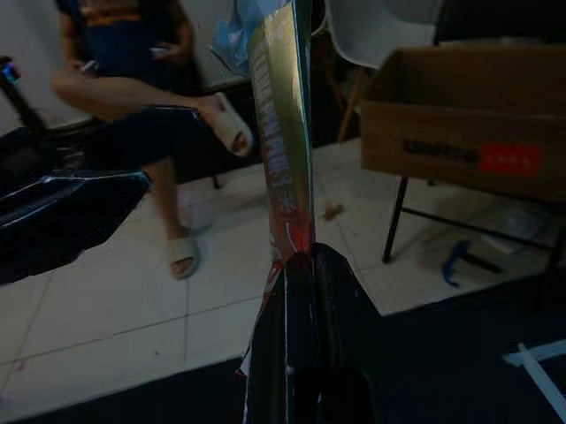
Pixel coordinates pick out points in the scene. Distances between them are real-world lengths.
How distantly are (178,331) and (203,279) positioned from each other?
17.6 centimetres

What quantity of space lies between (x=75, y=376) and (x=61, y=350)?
0.379ft

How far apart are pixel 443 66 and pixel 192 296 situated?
2.961 feet

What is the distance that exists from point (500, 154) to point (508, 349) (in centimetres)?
44.5

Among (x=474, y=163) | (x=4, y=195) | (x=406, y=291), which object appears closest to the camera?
(x=4, y=195)

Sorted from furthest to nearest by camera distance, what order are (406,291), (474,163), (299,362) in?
(406,291)
(474,163)
(299,362)

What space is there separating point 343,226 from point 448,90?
19.41 inches

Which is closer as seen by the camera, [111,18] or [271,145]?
[271,145]

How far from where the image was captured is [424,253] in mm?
992

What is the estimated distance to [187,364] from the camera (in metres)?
0.901

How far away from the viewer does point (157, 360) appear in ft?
3.030

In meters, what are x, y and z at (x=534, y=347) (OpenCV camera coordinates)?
(0.534, 0.300, 0.756)

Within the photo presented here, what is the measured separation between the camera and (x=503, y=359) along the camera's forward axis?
2.461 feet

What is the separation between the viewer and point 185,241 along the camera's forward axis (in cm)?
117.6

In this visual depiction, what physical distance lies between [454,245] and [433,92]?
42.3 centimetres

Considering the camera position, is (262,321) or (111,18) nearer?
(262,321)

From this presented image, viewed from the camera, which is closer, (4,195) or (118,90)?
(4,195)

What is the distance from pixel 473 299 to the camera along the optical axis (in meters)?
0.862

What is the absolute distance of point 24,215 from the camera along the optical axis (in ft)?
0.374

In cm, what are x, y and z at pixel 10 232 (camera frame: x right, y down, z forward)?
(-8.7, 0.8, 11.4)

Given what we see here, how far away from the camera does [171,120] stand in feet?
0.631

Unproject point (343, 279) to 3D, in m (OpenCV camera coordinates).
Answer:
(0.014, 0.017, 0.083)

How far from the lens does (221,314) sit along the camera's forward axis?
99.1 centimetres
